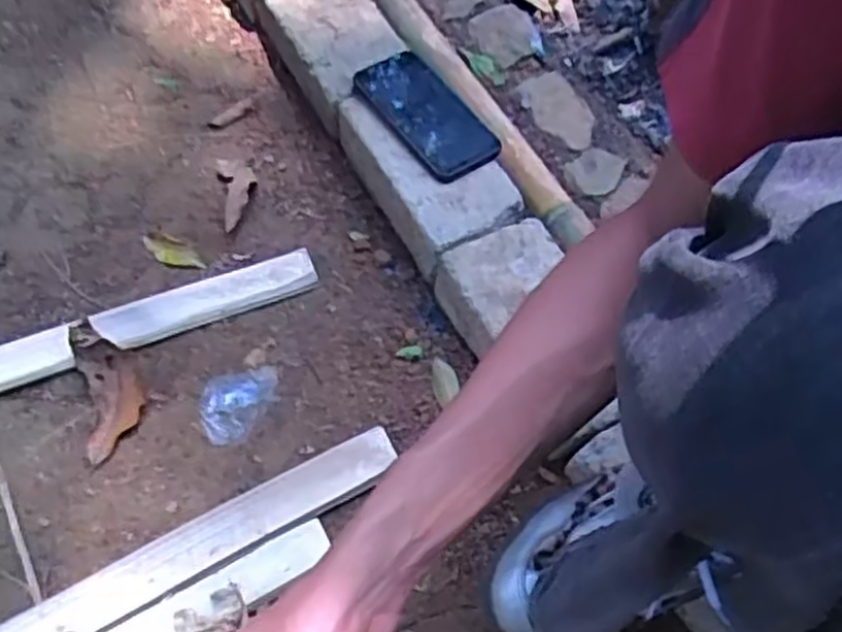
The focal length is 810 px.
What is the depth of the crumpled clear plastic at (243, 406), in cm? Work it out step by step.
Edges: (238, 372), (238, 444)
Real size ~ 6.6 cm
Apparent size = 444 - 372 = 72 px
Depth = focal length * real size / apparent size = 810 * 6.6 / 72 = 74.2 cm
